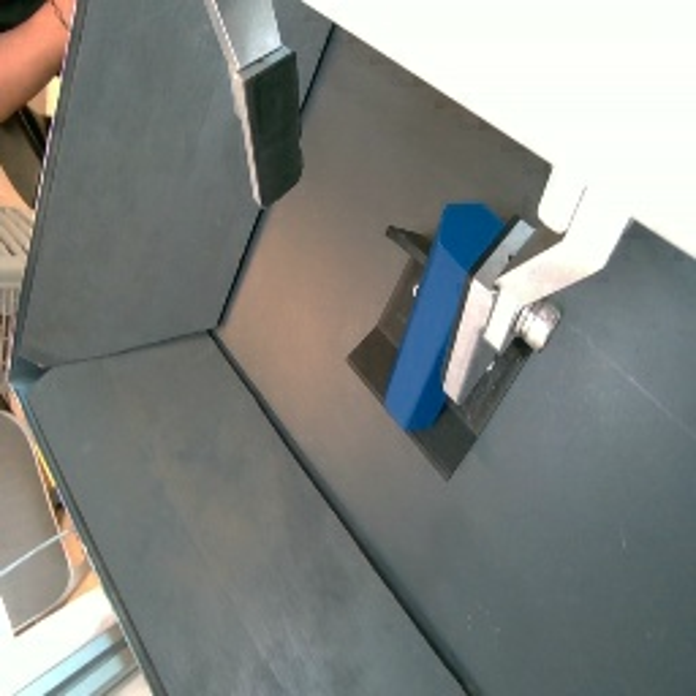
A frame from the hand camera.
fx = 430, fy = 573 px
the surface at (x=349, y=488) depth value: 0.444 meters
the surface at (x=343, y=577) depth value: 0.420 meters
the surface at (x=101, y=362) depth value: 0.520 meters
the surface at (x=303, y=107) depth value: 0.439 meters
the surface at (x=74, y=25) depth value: 0.387 meters
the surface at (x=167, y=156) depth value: 0.439 meters
